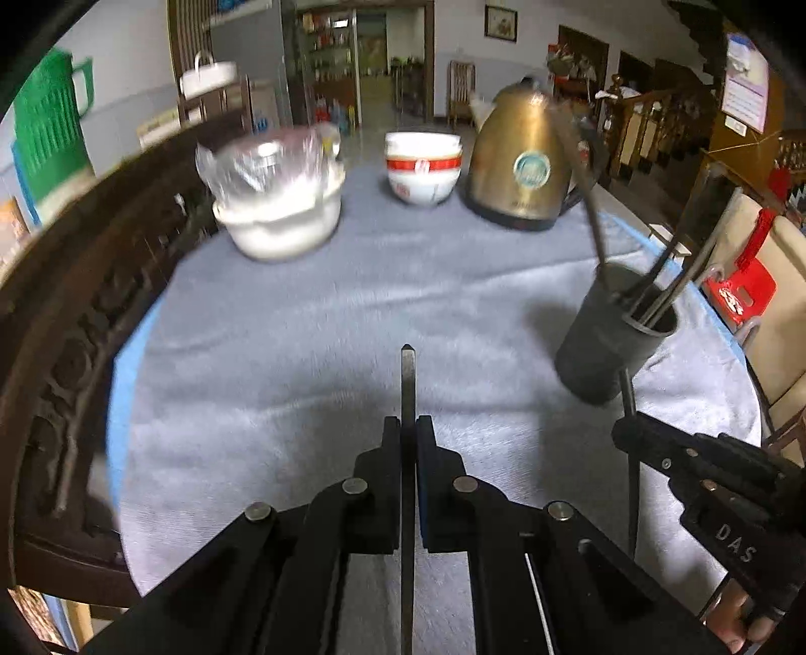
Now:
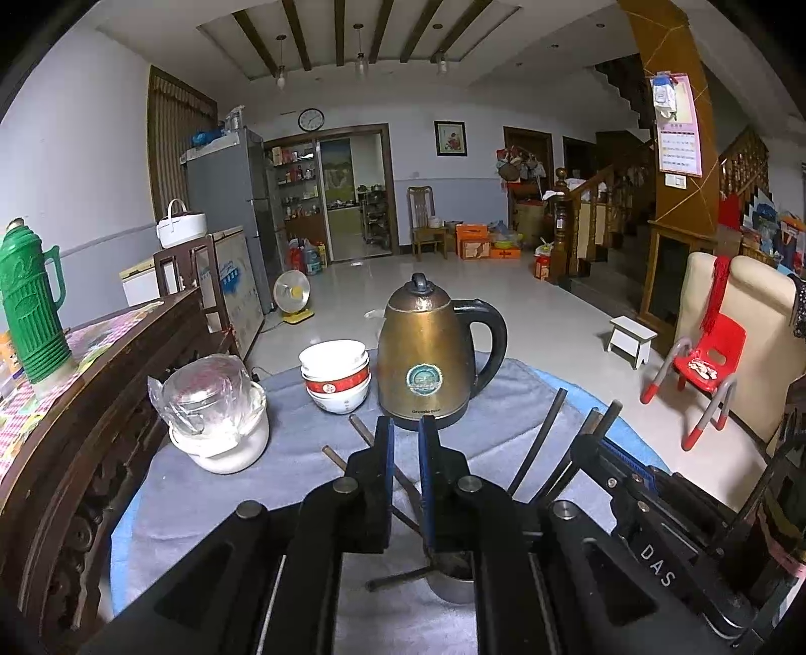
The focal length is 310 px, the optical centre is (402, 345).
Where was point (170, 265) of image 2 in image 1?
[196, 111]
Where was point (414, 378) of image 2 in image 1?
[522, 166]
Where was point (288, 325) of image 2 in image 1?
hidden
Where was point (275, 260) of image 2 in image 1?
[302, 119]
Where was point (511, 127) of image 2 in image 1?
[567, 27]
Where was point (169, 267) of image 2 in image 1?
[194, 113]
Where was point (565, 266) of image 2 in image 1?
[606, 164]
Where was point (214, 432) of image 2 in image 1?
[285, 191]
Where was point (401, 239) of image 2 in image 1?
[436, 109]
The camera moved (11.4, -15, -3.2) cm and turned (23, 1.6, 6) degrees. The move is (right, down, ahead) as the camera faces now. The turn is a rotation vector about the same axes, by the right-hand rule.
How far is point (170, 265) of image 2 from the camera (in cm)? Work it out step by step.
Same point in image 1: (196, 111)
Lens distortion: too large to triangulate
Depth by eye: about 122.4 cm
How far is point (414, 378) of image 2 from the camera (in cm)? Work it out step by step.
Same point in image 1: (522, 166)
Lens distortion: too large to triangulate
Depth by eye: about 44.9 cm
